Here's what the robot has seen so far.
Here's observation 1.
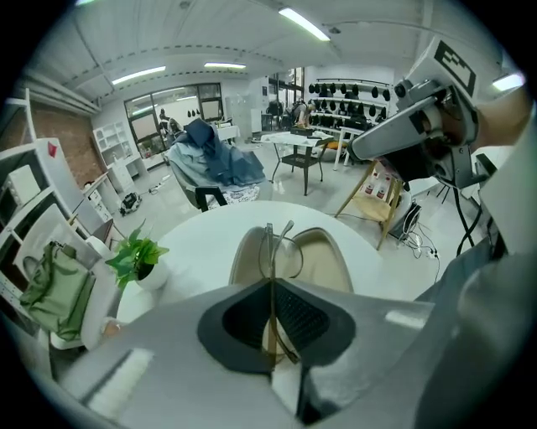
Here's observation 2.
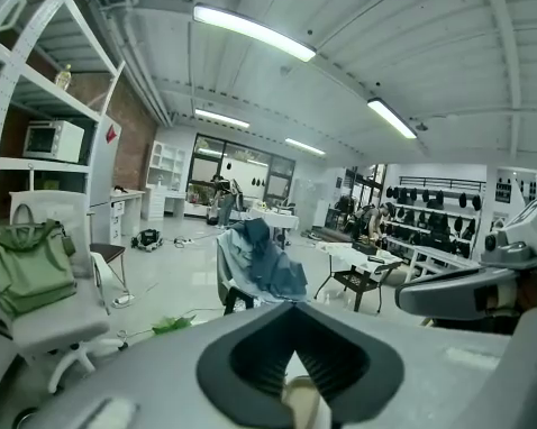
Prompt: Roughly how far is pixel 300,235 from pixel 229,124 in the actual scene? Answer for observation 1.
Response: 2.78 m.

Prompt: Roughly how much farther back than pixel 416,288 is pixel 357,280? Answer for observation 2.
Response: 1.40 m.

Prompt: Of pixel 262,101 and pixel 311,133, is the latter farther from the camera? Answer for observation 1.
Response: No.

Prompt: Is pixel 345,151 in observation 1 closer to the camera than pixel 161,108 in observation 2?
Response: Yes.

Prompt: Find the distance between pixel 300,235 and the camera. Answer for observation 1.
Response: 0.19 m.

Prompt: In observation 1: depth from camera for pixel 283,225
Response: 0.25 m.

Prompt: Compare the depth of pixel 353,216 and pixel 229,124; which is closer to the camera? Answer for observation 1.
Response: Pixel 353,216.

